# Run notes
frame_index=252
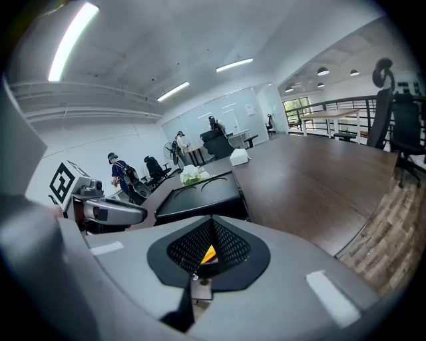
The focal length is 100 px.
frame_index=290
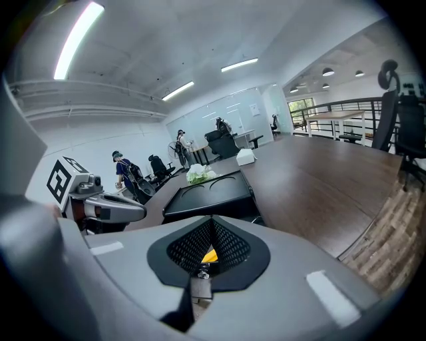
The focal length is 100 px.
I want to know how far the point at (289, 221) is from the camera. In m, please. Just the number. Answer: 0.17
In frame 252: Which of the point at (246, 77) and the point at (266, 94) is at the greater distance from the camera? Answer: point at (266, 94)
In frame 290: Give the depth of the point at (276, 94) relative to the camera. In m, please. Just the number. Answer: 3.34
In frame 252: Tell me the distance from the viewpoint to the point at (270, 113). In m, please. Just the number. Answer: 3.97
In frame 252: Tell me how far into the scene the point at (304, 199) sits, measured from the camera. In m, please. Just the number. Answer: 0.19
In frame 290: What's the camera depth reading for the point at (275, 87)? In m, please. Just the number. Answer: 3.21
